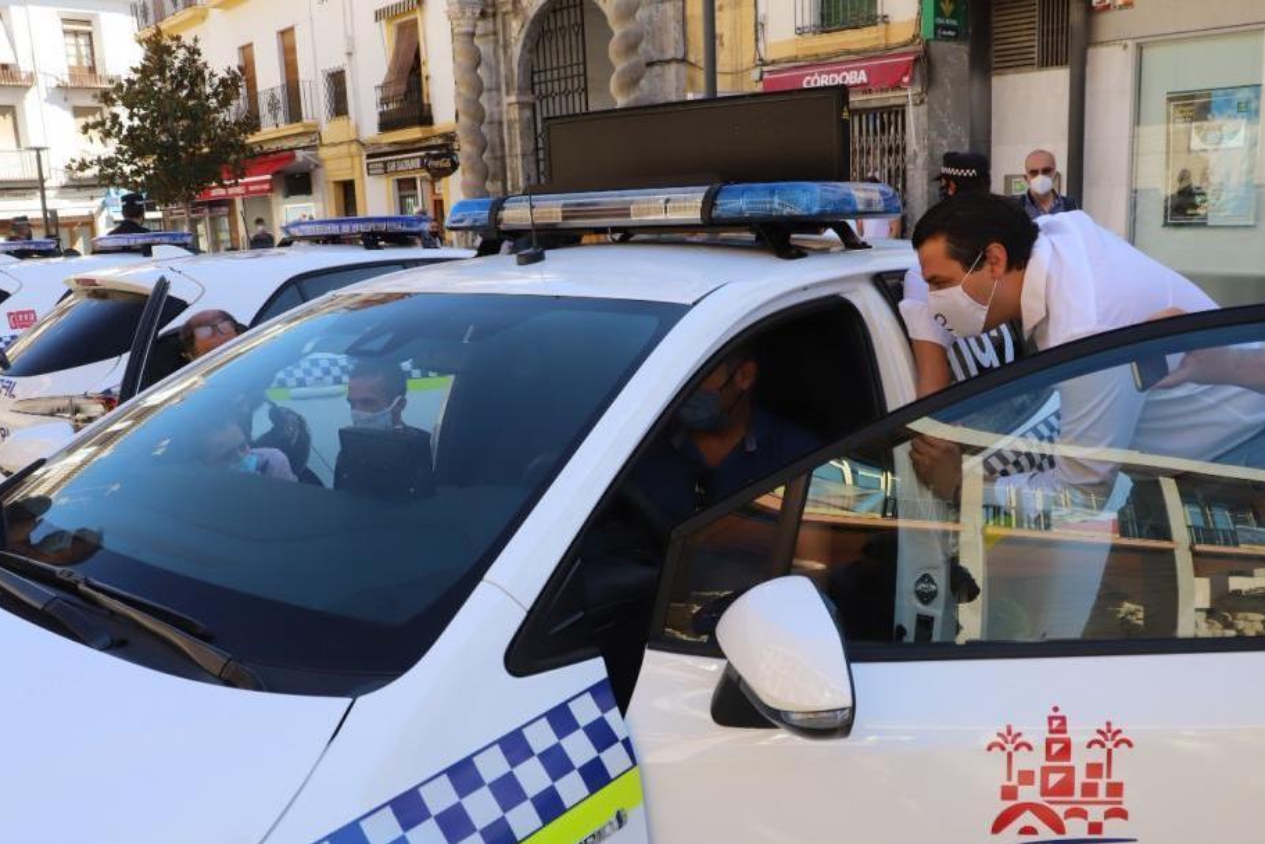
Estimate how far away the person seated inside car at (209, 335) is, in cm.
443.8
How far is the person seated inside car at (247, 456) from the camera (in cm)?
221.5
